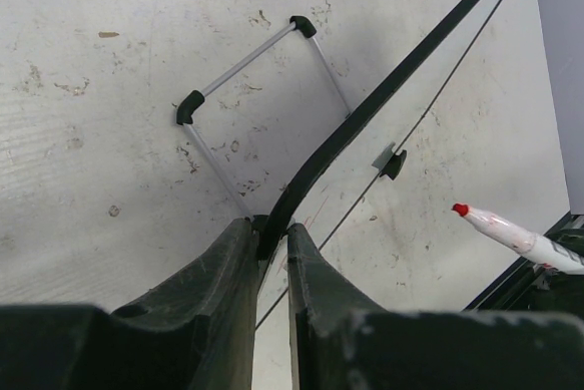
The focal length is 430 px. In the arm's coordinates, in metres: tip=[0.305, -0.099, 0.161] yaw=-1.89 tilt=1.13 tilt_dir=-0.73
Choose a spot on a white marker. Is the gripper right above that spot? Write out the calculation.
White marker: pixel (527, 243)
Where the gripper would land: (119, 224)
Offset right in the image ~ 0.070 m
Offset up in the image ~ -0.003 m
Image right, in the arm's axes = (cos(yaw), sin(yaw)) = (cos(-1.89), sin(-1.89)) = (-0.314, -0.949)
Image up, in the arm's axes = (-sin(yaw), cos(yaw)) = (0.949, -0.314)
Move = offset right * image right + offset up * image up = 0.070 * (-0.314, -0.949) + (-0.003) * (0.949, -0.314) = (-0.025, -0.065) m
New position = tip + move = (0.305, -0.099) + (-0.025, -0.065) = (0.280, -0.164) m
Length of the move = sqrt((-0.025)**2 + (-0.065)**2) = 0.070 m
Lined up (within 0.02 m)? 0.070 >= 0.02, so no
